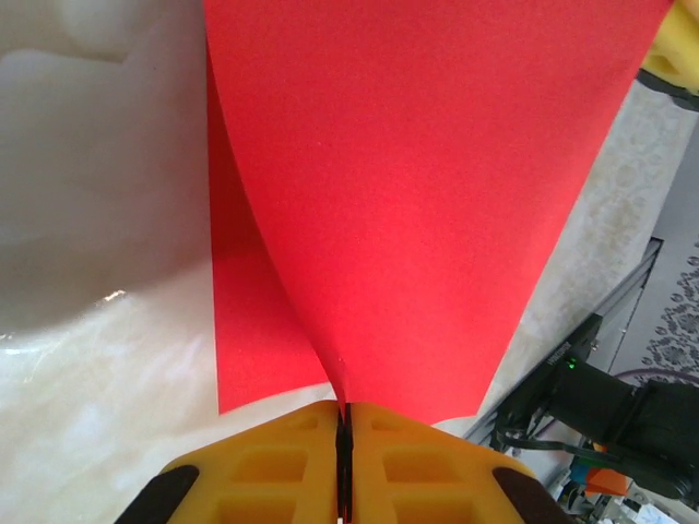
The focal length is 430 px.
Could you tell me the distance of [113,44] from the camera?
8.3 centimetres

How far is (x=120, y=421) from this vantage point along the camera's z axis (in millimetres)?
117

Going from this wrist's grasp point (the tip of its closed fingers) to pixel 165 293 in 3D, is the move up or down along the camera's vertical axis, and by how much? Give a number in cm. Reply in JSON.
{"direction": "up", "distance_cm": 2.7}

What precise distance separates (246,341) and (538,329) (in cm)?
28.9

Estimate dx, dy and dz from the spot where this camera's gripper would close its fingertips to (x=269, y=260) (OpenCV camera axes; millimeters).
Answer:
(-22, -36, 29)

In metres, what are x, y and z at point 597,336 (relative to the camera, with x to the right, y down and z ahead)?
(0.314, 0.087, 0.523)

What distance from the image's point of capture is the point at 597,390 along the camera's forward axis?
38.1cm

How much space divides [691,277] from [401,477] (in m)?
0.686

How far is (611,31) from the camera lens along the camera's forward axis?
11.3 cm

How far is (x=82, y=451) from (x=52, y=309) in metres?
0.043

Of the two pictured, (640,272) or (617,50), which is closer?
(617,50)

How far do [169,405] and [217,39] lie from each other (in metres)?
0.099

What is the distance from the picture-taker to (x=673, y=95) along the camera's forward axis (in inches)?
5.07

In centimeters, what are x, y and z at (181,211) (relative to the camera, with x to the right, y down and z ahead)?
(-4.0, -1.3, 10.6)

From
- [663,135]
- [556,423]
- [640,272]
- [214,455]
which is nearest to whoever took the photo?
[214,455]

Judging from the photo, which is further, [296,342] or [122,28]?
[296,342]

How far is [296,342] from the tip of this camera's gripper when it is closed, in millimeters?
56

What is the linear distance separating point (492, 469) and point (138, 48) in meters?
0.100

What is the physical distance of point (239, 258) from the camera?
12.0cm

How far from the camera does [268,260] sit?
0.405ft

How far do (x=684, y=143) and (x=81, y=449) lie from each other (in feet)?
1.895

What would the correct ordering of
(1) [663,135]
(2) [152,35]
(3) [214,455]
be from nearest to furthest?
(3) [214,455] < (2) [152,35] < (1) [663,135]

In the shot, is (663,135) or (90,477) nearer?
(90,477)

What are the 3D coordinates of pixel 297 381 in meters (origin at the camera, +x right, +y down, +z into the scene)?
(-0.017, 0.043, 0.159)

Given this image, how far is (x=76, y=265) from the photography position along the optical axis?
0.094 metres

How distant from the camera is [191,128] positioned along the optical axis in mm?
100

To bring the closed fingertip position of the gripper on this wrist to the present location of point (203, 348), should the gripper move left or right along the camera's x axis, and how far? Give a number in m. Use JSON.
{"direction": "left", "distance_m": 0.042}
